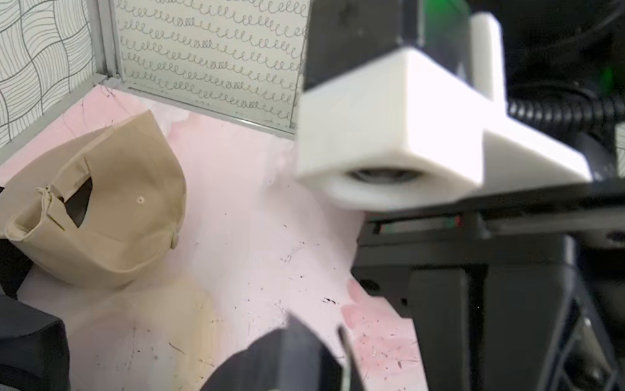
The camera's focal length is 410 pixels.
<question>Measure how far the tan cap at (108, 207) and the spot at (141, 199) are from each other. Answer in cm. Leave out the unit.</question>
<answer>3.7</answer>
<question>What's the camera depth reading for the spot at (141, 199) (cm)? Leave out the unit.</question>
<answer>44.8</answer>
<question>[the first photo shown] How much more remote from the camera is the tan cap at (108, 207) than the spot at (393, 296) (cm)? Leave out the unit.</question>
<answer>25.3</answer>
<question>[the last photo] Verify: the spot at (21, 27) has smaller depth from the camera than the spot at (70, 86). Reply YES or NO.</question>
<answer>YES</answer>
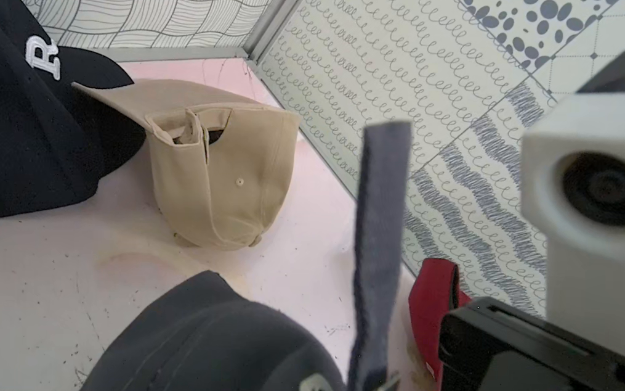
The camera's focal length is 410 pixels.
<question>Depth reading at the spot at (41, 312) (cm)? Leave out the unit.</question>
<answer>26.5</answer>
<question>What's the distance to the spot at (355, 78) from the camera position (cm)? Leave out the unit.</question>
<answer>69.3</answer>
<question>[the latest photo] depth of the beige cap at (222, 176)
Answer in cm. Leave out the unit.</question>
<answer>43.1</answer>
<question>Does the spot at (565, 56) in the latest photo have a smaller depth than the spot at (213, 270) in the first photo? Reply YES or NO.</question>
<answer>NO</answer>
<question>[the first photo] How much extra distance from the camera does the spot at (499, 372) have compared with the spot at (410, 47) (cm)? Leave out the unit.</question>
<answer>4.0</answer>
